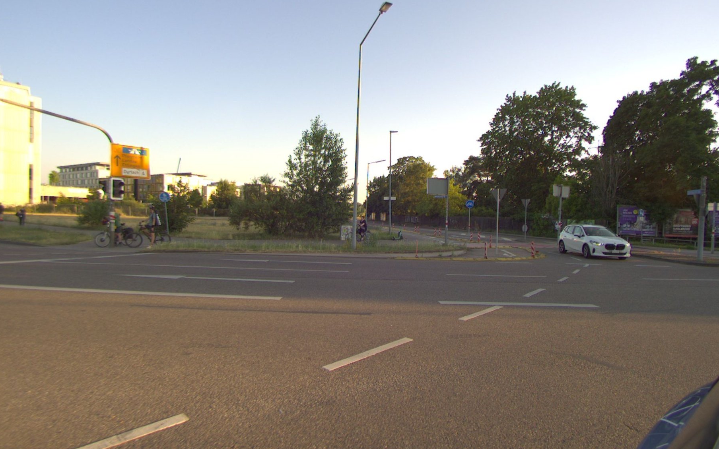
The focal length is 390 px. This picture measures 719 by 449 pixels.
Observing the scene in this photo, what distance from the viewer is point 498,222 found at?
176 ft

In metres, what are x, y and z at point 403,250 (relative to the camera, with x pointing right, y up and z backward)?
(2.03, -1.18, -18.57)

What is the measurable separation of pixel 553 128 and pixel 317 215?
41.9 meters

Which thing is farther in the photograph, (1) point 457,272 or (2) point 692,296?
(1) point 457,272

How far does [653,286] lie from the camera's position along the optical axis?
32.6ft

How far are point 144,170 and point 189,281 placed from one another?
12.5 meters

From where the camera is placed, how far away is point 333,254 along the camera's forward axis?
16.1m

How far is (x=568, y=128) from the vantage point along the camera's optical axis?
53.3 m

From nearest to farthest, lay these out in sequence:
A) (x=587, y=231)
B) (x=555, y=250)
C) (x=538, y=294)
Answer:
(x=538, y=294)
(x=587, y=231)
(x=555, y=250)

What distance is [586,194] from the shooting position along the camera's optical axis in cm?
4179

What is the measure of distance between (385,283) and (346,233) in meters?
17.4

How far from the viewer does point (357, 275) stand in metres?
10.7

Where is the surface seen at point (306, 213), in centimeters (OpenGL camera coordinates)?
(-354, 73, -2593)

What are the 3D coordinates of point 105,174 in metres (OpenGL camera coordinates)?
(-11.66, 2.20, -17.95)

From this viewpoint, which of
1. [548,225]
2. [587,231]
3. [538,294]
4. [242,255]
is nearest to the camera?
[538,294]

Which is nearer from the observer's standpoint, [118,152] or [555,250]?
[118,152]

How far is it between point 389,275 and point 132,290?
20.1 ft

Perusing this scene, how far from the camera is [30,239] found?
766 inches

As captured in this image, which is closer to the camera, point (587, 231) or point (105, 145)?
point (105, 145)

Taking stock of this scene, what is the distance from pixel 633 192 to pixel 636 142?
470cm

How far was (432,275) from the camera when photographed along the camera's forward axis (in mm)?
10986

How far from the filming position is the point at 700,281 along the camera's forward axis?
36.1 ft

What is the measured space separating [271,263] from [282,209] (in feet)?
39.9
